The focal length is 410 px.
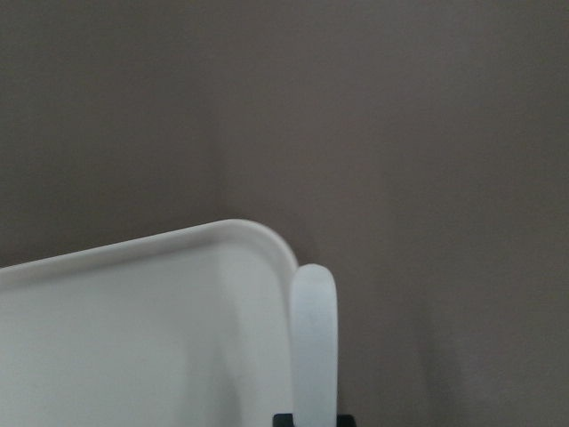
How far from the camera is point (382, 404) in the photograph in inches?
8.94

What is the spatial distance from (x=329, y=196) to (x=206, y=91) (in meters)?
0.09

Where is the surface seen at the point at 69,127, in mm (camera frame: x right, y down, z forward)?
(-116, -47, 222)

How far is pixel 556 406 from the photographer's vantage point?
23.3 centimetres

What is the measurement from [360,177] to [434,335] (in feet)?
0.32

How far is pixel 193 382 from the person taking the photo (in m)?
0.22

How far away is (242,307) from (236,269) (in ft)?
0.07

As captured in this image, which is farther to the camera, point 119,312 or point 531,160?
point 531,160

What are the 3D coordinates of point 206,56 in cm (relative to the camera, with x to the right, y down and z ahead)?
(-4.3, -8.8, 22.8)

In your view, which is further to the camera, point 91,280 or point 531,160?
point 531,160

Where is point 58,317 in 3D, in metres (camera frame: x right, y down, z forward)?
(-0.118, 0.053, 0.216)

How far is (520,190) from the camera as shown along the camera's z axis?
0.777 ft

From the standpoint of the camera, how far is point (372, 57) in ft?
0.77

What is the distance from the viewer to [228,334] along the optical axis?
0.724 ft

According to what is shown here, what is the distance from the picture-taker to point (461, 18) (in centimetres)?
23.8

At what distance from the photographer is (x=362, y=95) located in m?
0.23

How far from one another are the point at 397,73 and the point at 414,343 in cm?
15.2

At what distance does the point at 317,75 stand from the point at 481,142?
0.10 metres

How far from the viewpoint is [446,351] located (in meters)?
0.23

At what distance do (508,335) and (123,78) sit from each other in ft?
0.84
